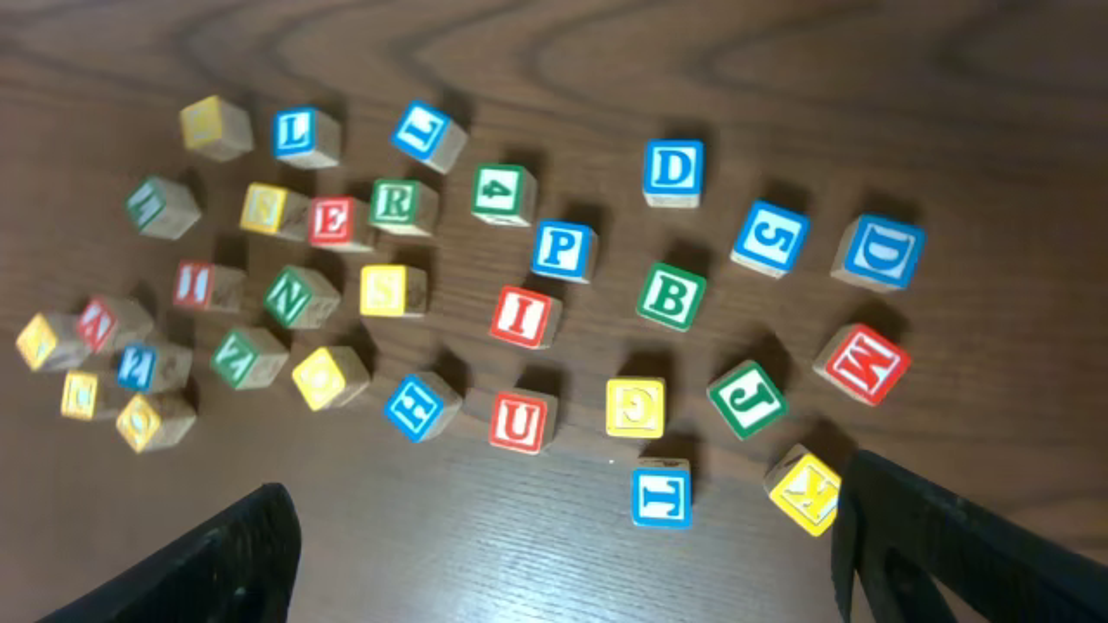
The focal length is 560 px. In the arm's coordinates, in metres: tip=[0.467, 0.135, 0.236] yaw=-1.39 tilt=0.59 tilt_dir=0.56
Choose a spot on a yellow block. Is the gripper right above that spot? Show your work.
Yellow block: at (636, 395)
Spot straight below the gripper: (645, 418)
Gap right in the picture ~ -0.005 m
Gap up in the picture ~ 0.012 m
Picture right, in the arm's axes = (cos(yaw), sin(yaw)) = (cos(-1.39), sin(-1.39)) = (0.180, -0.984)
Picture up, in the arm's axes = (-sin(yaw), cos(yaw)) = (0.984, 0.180)
Move = gap right * picture right + gap up * picture up = -0.005 * (0.180, -0.984) + 0.012 * (0.984, 0.180) = (0.011, 0.007) m
New position = tip + move = (0.467, 0.135) + (0.011, 0.007) = (0.478, 0.142) m
Length of the move = sqrt(0.011**2 + 0.007**2) = 0.013 m
Lined up (within 0.02 m)? 0.013 < 0.02, so yes
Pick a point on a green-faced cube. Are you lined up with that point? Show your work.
Green-faced cube: at (745, 395)
Spot straight below the gripper: (645, 418)
Gap right in the picture ~ 0.051 m
Gap up in the picture ~ 0.013 m
Picture right, in the arm's axes = (cos(yaw), sin(yaw)) = (cos(-1.39), sin(-1.39)) = (0.180, -0.984)
Picture up, in the arm's axes = (-sin(yaw), cos(yaw)) = (0.984, 0.180)
Move = gap right * picture right + gap up * picture up = 0.051 * (0.180, -0.984) + 0.013 * (0.984, 0.180) = (0.022, -0.048) m
New position = tip + move = (0.467, 0.135) + (0.022, -0.048) = (0.489, 0.087) m
Length of the move = sqrt(0.022**2 + (-0.048)**2) = 0.053 m
Lined up (within 0.02 m)? 0.053 >= 0.02, so no
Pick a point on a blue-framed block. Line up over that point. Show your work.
Blue-framed block: at (679, 478)
Spot straight below the gripper: (645, 418)
Gap right in the picture ~ 0.018 m
Gap up in the picture ~ -0.031 m
Picture right, in the arm's axes = (cos(yaw), sin(yaw)) = (cos(-1.39), sin(-1.39)) = (0.180, -0.984)
Picture up, in the arm's axes = (-sin(yaw), cos(yaw)) = (0.984, 0.180)
Move = gap right * picture right + gap up * picture up = 0.018 * (0.180, -0.984) + (-0.031) * (0.984, 0.180) = (-0.027, -0.023) m
New position = tip + move = (0.467, 0.135) + (-0.027, -0.023) = (0.440, 0.112) m
Length of the move = sqrt((-0.027)**2 + (-0.023)**2) = 0.035 m
Lined up before the move (within 0.02 m)? 0.035 >= 0.02, so no
